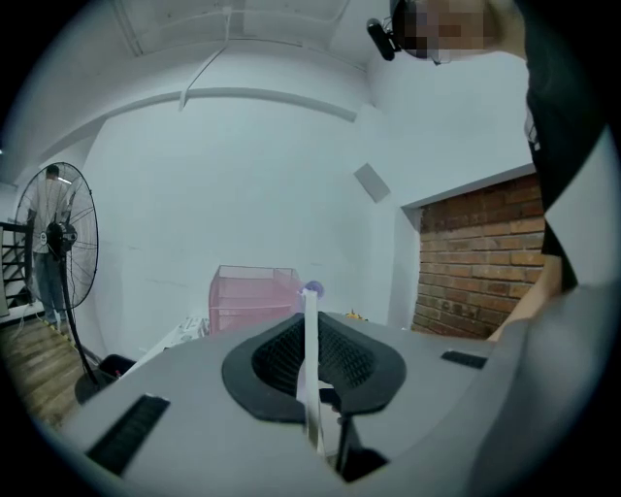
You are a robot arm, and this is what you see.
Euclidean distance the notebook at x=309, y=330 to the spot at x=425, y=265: 867 mm.
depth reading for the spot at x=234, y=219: 652 mm.
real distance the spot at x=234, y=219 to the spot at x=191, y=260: 289 mm.
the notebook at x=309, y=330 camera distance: 97 mm.
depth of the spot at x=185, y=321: 435 mm.
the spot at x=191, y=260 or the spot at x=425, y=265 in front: The spot at x=191, y=260.
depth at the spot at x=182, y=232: 583 mm.
